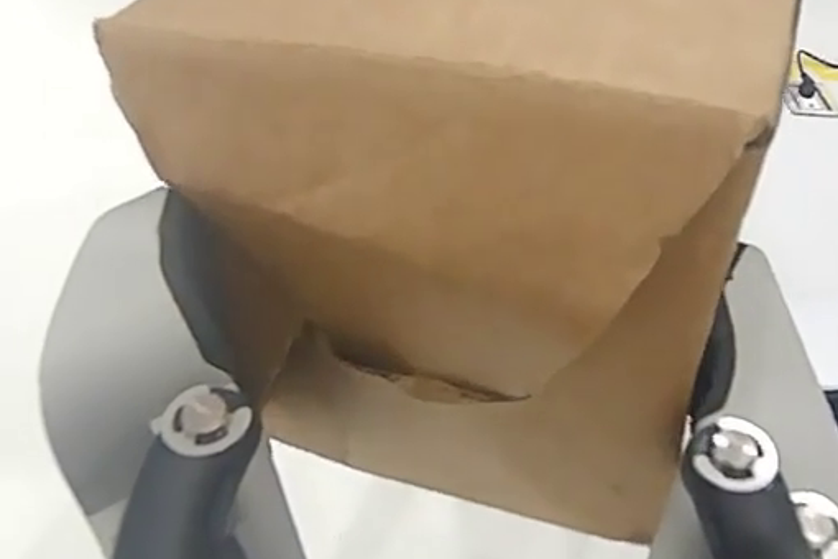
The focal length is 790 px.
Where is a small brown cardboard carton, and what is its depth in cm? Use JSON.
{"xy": [472, 102], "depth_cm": 8.1}
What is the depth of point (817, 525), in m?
0.083
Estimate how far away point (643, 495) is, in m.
0.114
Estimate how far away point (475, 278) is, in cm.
9.2
